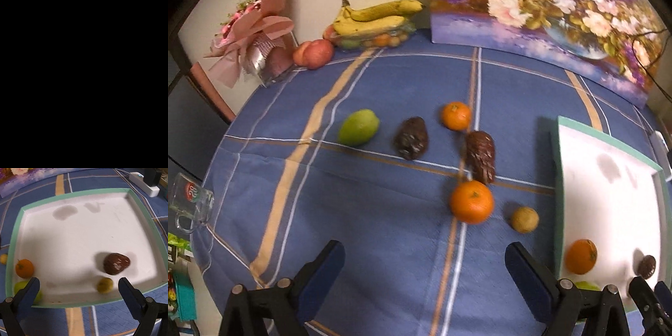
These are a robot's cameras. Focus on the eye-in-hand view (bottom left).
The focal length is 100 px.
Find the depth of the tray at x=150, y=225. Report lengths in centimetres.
approximately 17.4 cm
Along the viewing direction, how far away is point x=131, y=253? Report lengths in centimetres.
approximately 17.5 cm
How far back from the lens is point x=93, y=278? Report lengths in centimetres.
approximately 16.5 cm
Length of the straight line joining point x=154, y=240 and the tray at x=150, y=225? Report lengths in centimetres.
approximately 3.2 cm
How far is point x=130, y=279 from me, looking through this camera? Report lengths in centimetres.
approximately 15.8 cm
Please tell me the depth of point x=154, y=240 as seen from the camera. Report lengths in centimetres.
approximately 16.9 cm
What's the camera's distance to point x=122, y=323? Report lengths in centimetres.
approximately 13.1 cm
